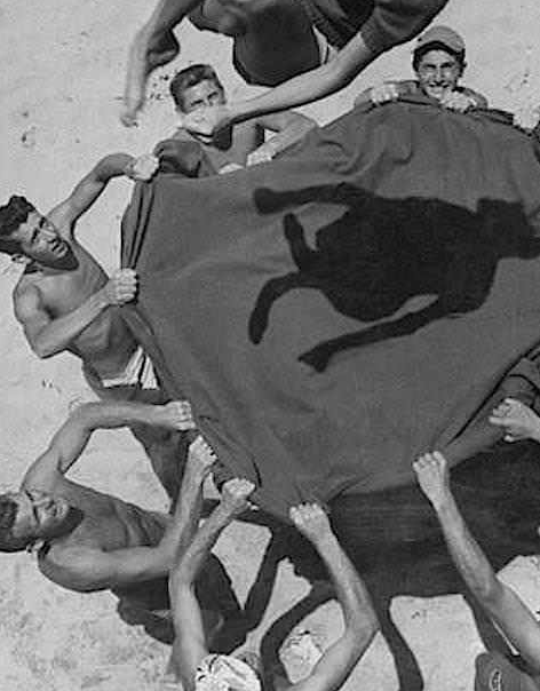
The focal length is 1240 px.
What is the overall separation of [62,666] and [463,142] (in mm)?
2224

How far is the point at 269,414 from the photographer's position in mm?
3571

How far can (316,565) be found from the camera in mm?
4320

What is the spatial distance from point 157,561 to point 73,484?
378 mm

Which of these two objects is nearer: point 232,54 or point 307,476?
point 307,476

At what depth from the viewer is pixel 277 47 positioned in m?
4.14

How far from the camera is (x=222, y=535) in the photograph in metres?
4.43

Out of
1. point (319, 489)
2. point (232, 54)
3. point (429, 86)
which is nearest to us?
point (319, 489)

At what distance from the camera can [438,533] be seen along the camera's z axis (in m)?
4.31

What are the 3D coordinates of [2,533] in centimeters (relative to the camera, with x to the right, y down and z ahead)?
(-76, 54, 361)

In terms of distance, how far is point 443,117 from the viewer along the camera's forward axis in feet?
12.7

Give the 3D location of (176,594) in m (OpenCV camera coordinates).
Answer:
(-0.27, 0.72, 3.63)

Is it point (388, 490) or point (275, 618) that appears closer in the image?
point (388, 490)

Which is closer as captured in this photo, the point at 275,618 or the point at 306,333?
the point at 306,333

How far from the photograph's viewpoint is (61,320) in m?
3.94

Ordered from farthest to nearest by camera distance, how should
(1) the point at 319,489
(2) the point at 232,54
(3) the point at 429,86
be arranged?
(2) the point at 232,54 → (3) the point at 429,86 → (1) the point at 319,489

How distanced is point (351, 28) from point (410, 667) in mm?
2107

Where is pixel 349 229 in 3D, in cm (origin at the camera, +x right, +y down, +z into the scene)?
(24, -35, 369)

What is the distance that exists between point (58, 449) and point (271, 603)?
3.22ft

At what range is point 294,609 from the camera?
169 inches

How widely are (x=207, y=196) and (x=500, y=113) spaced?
0.97 metres

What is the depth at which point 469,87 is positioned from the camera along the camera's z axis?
4.95 m

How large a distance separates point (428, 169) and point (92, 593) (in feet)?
6.04
